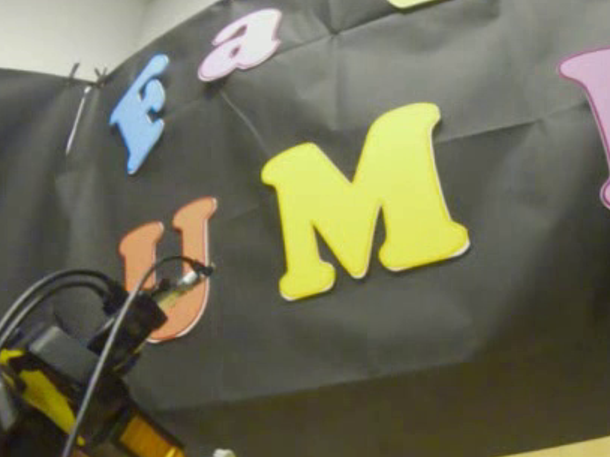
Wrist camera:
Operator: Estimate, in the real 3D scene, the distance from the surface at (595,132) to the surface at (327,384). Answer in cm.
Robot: 62.6 cm
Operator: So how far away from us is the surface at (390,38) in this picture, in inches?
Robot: 37.1 in
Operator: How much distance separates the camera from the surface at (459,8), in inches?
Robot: 34.7 in
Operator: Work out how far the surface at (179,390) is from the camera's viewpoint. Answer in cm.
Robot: 95.6 cm
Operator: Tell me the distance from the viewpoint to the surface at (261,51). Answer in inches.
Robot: 44.2 in
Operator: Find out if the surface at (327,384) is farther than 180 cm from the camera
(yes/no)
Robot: no
